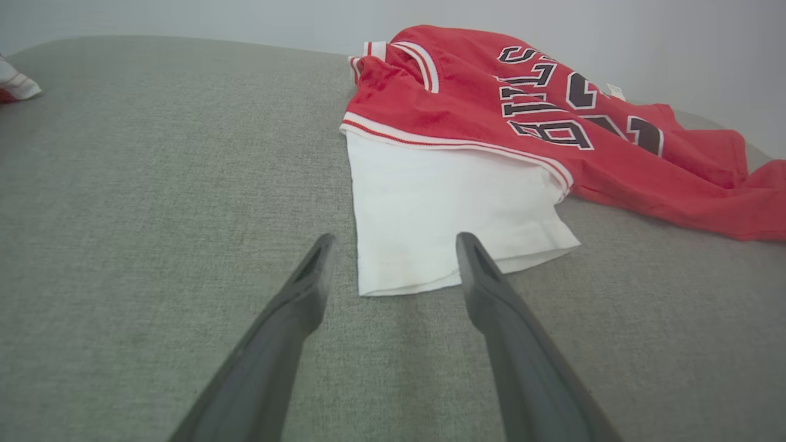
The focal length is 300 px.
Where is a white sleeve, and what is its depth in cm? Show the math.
Location: (442, 203)
Endpoints: (354, 214), (564, 198)
Size in the image = √((564 − 354)² + (214 − 198)²) = 211 px
Physical size ≈ 13.2 cm
Depth = focal length × physical size / size in the image = 300 × 13.2 / 211 = 18.8 cm
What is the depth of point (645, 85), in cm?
62.3
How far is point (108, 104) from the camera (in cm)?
20.3
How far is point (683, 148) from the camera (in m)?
0.237
